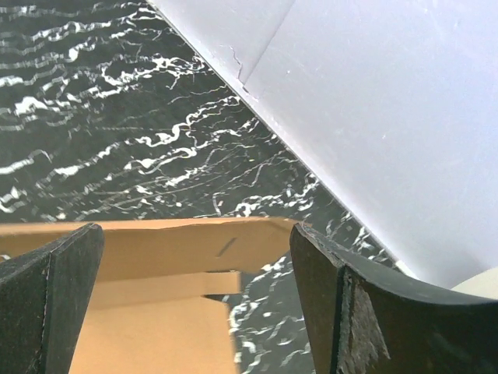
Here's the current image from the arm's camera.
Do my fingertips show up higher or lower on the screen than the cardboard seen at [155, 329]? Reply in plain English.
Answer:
The fingertips are higher in the camera image.
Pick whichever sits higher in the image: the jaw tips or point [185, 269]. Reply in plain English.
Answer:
The jaw tips are higher in the image.
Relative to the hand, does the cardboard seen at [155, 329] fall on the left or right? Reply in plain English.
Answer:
Left!
